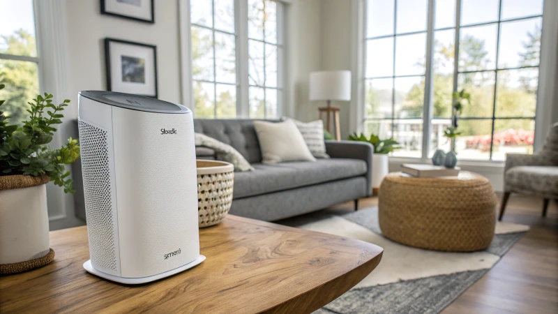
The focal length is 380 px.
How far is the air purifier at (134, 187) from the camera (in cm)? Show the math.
Edges: (133, 94), (142, 283)
True span ≈ 27.3 cm
Apparent span = √((142 − 133)² + (283 − 94)²) = 189 px
Distance = focal length × true span ÷ apparent span = 380 × 27.3 ÷ 189 = 54.9 cm
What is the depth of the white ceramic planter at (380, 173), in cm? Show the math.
Edges: (379, 153), (378, 188)
True span ≈ 34.9 cm
Apparent span = √((379 − 378)² + (188 − 153)²) = 35 px
Distance = focal length × true span ÷ apparent span = 380 × 34.9 ÷ 35 = 378.9 cm
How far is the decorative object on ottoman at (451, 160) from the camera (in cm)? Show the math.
Edges: (451, 150), (451, 168)
True span ≈ 11.1 cm
Apparent span = 168 − 150 = 18 px
Distance = focal length × true span ÷ apparent span = 380 × 11.1 ÷ 18 = 234.3 cm
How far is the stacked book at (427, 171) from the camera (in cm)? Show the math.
Edges: (400, 169), (459, 171)
True span ≈ 34.8 cm
Apparent span = √((459 − 400)² + (171 − 169)²) = 59 px
Distance = focal length × true span ÷ apparent span = 380 × 34.8 ÷ 59 = 224.1 cm
